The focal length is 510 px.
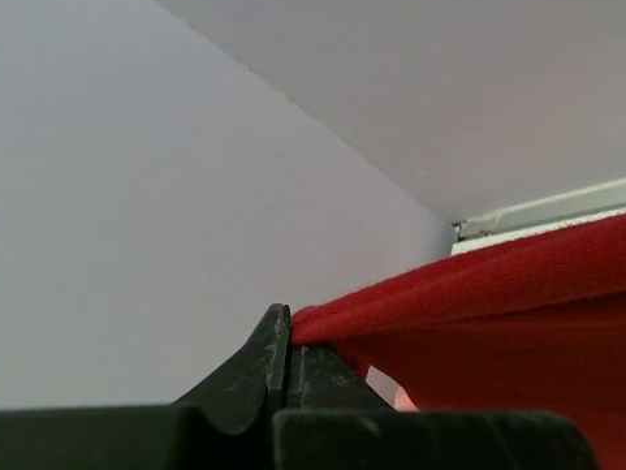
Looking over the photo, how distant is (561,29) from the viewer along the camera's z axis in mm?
414

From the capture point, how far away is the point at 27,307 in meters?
0.39

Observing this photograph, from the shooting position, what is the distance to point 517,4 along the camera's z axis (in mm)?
407

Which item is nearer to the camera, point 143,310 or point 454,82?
point 143,310

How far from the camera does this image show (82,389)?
1.328 ft

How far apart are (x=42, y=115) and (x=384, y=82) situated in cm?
31.8

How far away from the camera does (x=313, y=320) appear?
0.389ft

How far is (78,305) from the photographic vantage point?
0.42 m

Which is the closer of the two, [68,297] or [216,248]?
[68,297]

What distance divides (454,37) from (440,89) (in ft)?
0.21

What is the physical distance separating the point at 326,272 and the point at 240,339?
13.0 cm

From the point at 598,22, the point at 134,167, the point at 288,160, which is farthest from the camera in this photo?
the point at 288,160

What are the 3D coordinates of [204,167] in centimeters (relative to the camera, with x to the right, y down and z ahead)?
(-10.7, -6.7, 51.0)

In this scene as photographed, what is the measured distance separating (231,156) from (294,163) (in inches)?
3.13

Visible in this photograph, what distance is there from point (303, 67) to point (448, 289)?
0.48m

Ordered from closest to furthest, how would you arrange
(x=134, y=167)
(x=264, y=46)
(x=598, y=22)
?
(x=598, y=22) → (x=134, y=167) → (x=264, y=46)

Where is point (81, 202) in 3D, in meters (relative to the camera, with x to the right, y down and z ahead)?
(-0.196, -0.027, 0.434)

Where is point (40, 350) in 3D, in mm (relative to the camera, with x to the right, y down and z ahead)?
(-212, 90, 393)

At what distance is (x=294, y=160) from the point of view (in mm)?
578

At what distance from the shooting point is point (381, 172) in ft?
2.15

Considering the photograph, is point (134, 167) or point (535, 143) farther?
point (535, 143)

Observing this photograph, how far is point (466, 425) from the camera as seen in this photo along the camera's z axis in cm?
3.3

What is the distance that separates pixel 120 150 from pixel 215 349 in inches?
7.94
